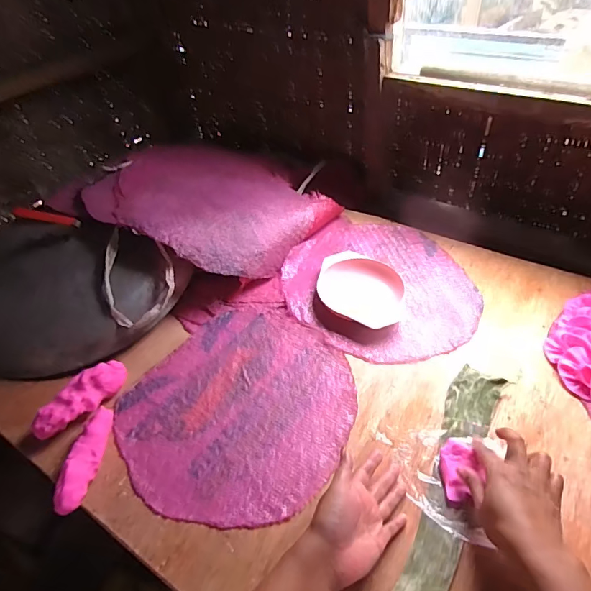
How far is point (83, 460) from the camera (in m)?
0.54
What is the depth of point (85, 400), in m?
0.60
